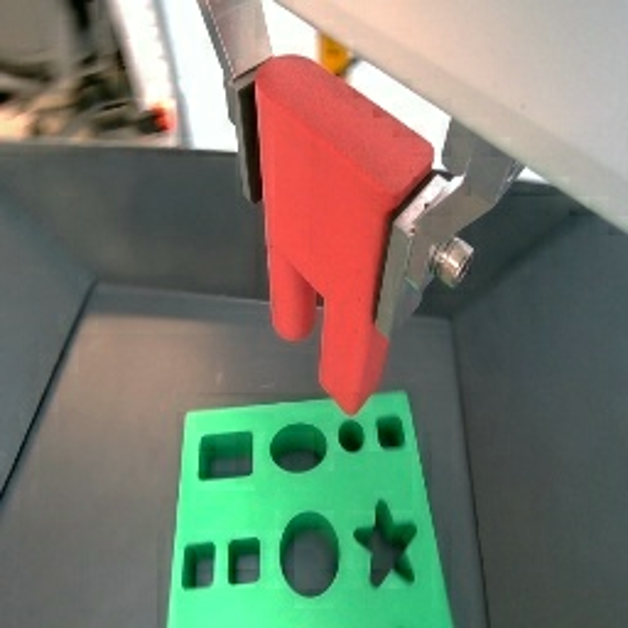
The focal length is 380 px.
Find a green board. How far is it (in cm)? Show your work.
Location: (305, 513)
Edges: (177, 510), (428, 510)
Size in the image = 428 - 177 = 251 px
Real size ~ 22.8 cm
Depth = focal length * real size / size in the image = 380 * 22.8 / 251 = 34.5 cm
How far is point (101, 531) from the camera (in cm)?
38.5
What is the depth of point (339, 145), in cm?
11.1
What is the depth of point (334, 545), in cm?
35.4
